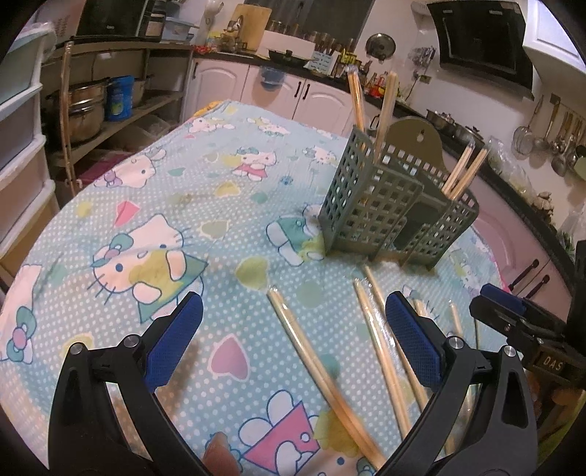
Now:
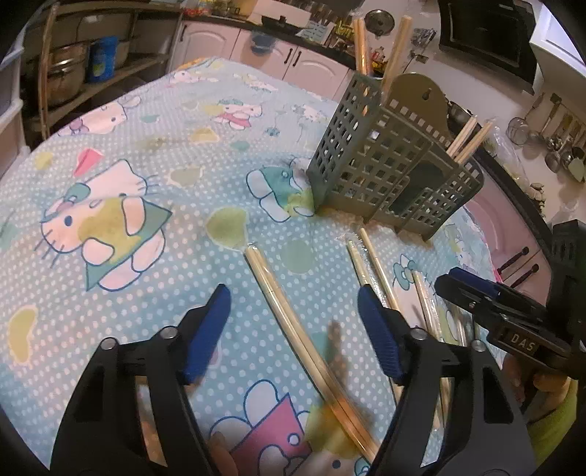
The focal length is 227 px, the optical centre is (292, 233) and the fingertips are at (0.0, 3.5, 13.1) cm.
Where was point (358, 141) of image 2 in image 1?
[357, 194]
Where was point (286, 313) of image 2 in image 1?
[301, 340]
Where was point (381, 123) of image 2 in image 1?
[376, 178]
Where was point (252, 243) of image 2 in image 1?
[273, 285]
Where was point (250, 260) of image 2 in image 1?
[272, 299]
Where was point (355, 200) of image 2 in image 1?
[360, 242]
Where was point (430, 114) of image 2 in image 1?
[426, 153]
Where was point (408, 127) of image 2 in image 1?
[400, 177]
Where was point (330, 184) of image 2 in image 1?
[337, 231]
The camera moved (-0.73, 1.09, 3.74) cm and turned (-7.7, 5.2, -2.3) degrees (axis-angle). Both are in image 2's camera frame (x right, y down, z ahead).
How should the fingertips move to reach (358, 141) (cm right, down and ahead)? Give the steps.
Same point in image 1: (357, 194)
Lens distortion: too large to triangulate
Estimated depth ≈ 15.5 cm
Right of the camera ≈ 4.9 cm
Down from the camera ≈ -6.9 cm
Offset = (right, down, depth) - fingertips = (4.9, -6.9, 15.5) - (0.0, 3.5, 13.1) = (4.9, -10.4, 2.4) cm
Between the fingers? no
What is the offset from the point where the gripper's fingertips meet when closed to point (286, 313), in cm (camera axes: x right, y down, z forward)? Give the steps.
Same point in image 1: (301, 340)
Lens distortion: small
Corrected for the turn = (301, 340) rotated by (7.7, -5.2, 2.3) degrees = (277, 305)
Parallax in x = 277 - 286 = -9 px, too small to triangulate
Estimated depth ≈ 12.5 cm
Right of the camera ≈ -0.3 cm
Down from the camera ≈ 4.6 cm
Offset = (right, down, depth) - fingertips = (-0.3, 4.6, 12.5) - (0.0, 3.5, 13.1) = (-0.3, 1.1, -0.6) cm
Between the fingers? yes
